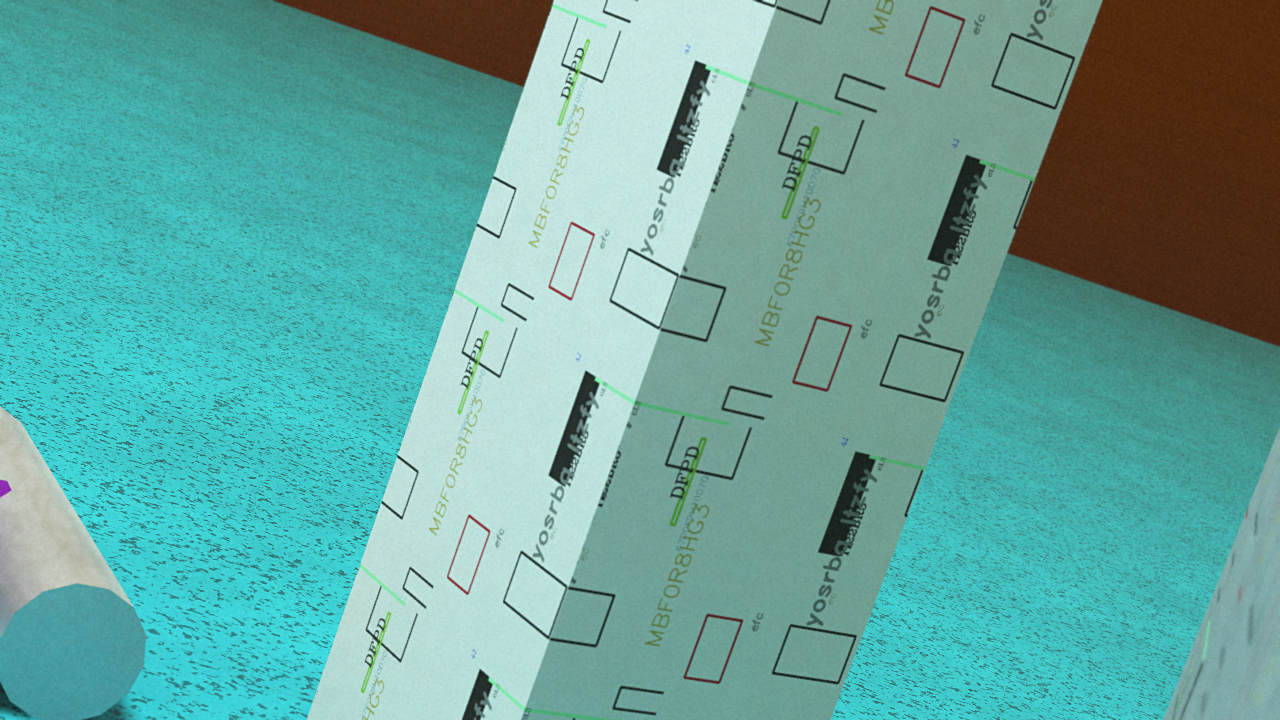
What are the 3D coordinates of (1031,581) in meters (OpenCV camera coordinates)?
(0.145, 0.082, 0.909)

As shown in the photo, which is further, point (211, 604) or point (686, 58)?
point (211, 604)

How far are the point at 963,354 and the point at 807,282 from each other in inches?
1.61

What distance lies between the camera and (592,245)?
434 millimetres

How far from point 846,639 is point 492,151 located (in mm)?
1427

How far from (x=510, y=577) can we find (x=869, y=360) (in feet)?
0.245

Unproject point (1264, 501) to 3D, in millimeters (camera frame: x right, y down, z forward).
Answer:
(78, 18, 309)

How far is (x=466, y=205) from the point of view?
4.775 ft

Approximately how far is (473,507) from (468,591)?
0.051 feet

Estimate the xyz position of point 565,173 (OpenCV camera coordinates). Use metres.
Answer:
(-0.014, -0.034, 0.446)

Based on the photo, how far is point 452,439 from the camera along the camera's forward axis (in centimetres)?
45.9

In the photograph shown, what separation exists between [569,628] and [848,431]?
63 millimetres

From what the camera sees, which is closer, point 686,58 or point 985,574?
point 686,58

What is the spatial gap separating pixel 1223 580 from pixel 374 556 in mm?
187

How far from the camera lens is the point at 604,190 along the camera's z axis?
1.426 ft

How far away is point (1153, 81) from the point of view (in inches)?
114.47

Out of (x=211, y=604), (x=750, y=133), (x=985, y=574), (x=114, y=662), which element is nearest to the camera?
(x=750, y=133)

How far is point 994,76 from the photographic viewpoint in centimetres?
43.5

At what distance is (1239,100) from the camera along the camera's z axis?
2928mm

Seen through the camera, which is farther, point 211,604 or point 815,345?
point 211,604

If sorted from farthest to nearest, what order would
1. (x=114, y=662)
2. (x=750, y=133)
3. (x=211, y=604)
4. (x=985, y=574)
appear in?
(x=985, y=574) > (x=211, y=604) > (x=114, y=662) > (x=750, y=133)

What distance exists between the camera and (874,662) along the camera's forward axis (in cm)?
70.2

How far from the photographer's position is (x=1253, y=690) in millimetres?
195
